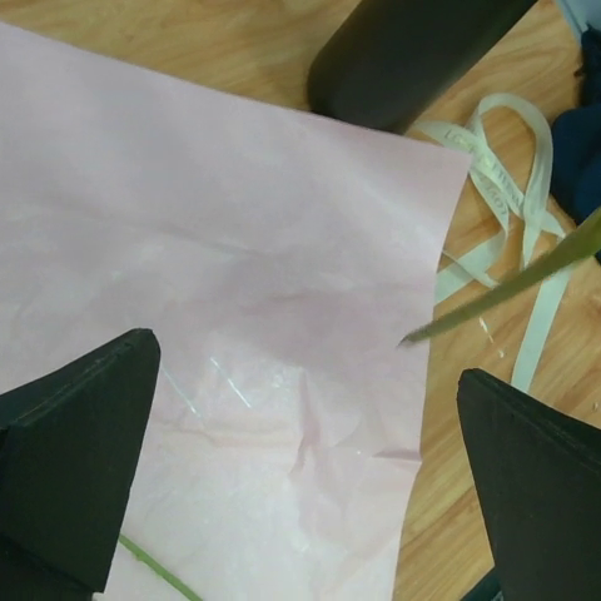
Horizontal move in the image needed to bring the black vase at (405, 46) to the thick green rose stem at (135, 550): left.
The vertical direction in the picture that takes the thick green rose stem at (135, 550) to the black vase at (405, 46) is up.
